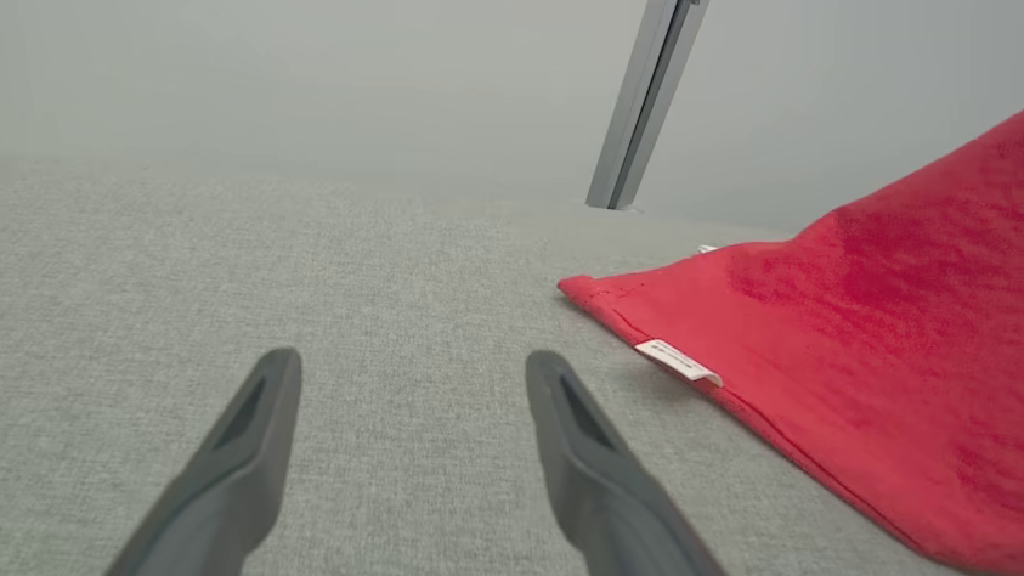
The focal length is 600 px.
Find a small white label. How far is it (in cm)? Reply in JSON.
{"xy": [652, 348], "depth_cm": 24.9}
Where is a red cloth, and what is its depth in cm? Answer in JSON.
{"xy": [965, 402], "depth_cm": 21.9}
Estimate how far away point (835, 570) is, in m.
0.187
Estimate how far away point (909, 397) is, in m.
0.231
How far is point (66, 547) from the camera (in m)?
0.167
